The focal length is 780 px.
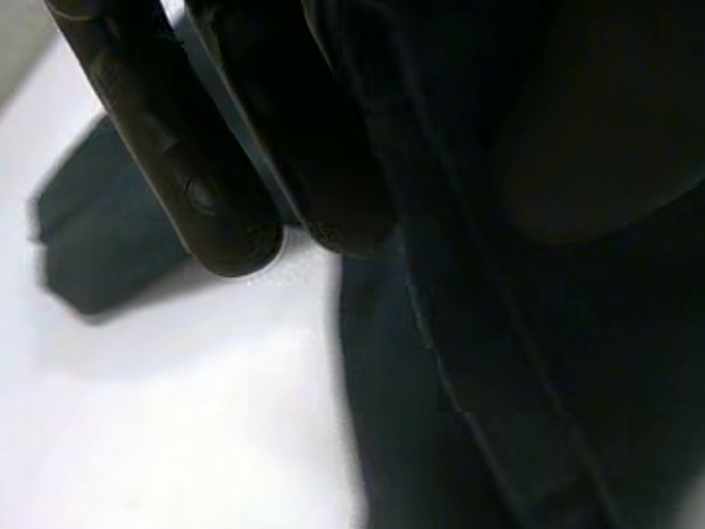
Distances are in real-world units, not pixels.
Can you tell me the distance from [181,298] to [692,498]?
267 mm

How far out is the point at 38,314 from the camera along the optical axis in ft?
1.587

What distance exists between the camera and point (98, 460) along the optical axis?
0.368m

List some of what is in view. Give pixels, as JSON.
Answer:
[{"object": "dark cloth", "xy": [557, 454]}]

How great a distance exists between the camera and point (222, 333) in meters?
0.362

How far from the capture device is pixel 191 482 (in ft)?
1.061

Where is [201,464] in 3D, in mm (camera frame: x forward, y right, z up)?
(326, -61, -82)

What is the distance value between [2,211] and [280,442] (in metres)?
0.408

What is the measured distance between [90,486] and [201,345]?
78mm

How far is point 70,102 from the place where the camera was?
2.186 ft

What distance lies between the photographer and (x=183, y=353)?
1.225ft

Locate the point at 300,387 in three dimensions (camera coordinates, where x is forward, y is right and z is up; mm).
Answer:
(315, -20, -49)

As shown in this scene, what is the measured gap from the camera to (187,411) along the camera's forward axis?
13.72 inches

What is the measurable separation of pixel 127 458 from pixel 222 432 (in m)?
0.056

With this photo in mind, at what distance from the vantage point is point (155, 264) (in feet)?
1.346
